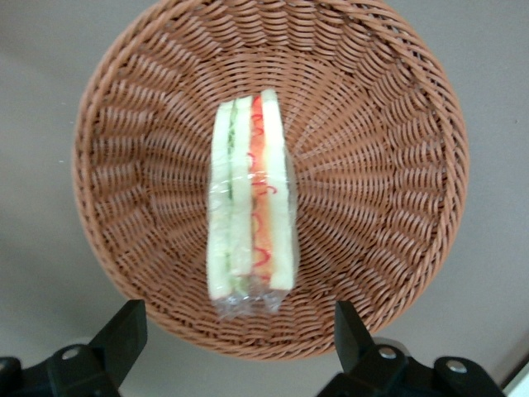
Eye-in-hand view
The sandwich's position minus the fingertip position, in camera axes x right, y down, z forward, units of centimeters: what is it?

[0.3, -5.5, 3.0]

